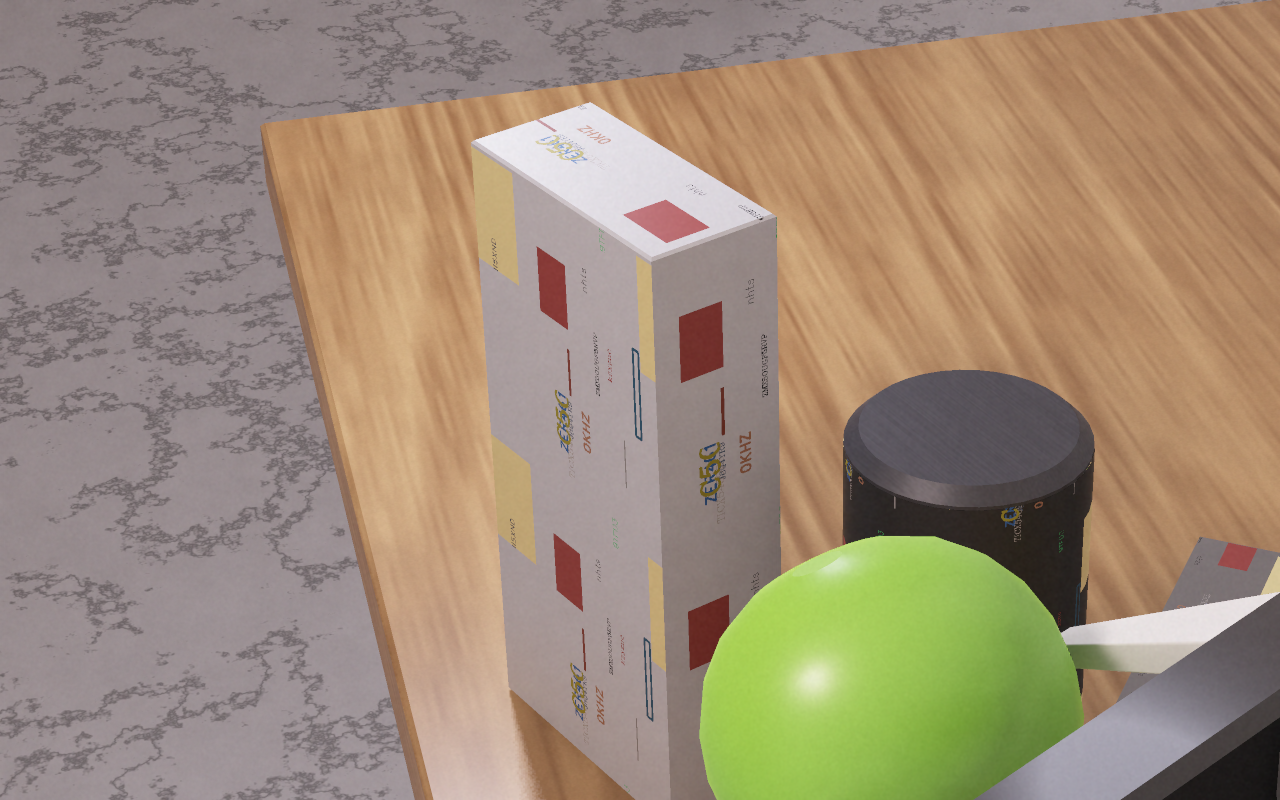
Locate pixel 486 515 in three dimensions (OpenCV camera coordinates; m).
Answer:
(-0.050, 0.038, 0.999)

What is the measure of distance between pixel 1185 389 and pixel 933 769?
2.038 ft

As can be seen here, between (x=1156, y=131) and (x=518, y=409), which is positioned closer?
(x=518, y=409)

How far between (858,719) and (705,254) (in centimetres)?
33.2

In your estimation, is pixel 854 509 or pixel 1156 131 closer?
pixel 854 509

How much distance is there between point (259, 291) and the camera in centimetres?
269.4

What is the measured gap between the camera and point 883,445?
2.620ft

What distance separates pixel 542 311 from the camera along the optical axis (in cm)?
82.0

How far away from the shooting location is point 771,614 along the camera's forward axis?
467 millimetres

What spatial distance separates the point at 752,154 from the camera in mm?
1217

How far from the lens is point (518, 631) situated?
0.898m

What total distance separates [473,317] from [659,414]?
1.095ft

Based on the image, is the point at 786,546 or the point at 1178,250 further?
the point at 1178,250

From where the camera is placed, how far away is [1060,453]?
79.2cm

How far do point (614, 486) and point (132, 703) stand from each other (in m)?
1.421

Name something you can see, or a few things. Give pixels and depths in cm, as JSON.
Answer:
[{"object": "box", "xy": [625, 430], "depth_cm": 80.2}]

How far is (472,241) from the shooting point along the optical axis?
116.2cm

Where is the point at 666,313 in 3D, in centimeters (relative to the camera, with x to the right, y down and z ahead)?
(0.7, -2.2, 77.3)
